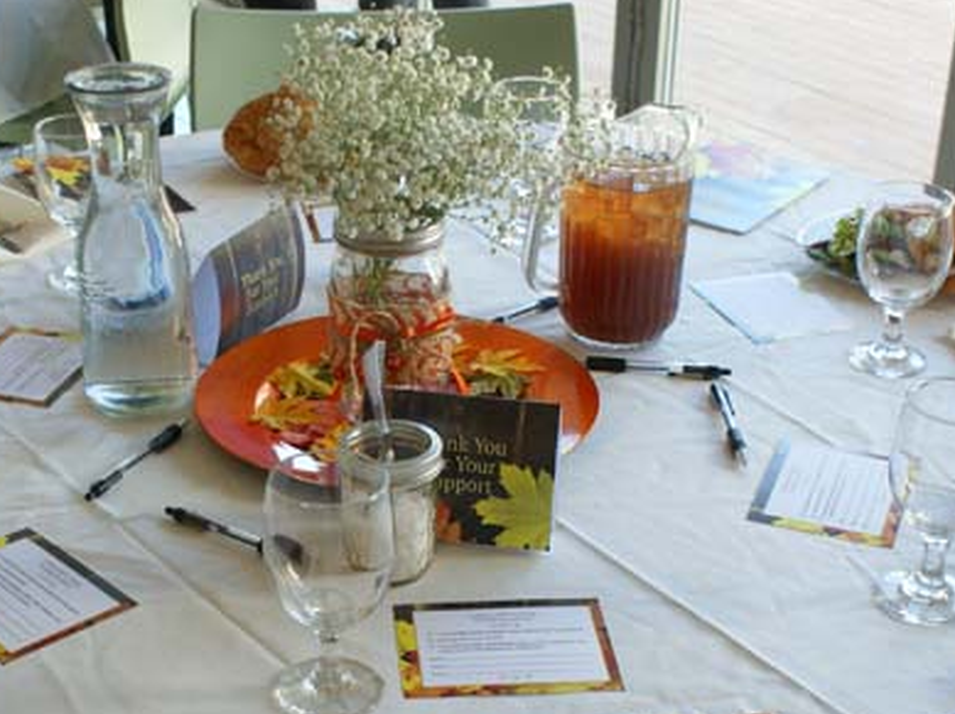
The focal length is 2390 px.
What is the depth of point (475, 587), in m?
1.457
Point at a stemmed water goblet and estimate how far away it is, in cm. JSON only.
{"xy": [327, 577], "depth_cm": 131.7}
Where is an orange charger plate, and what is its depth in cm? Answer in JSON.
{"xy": [305, 347], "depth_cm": 172.4}
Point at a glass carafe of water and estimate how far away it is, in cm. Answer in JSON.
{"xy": [131, 249], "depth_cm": 162.4}
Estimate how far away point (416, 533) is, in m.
1.448
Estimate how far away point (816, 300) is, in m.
1.825
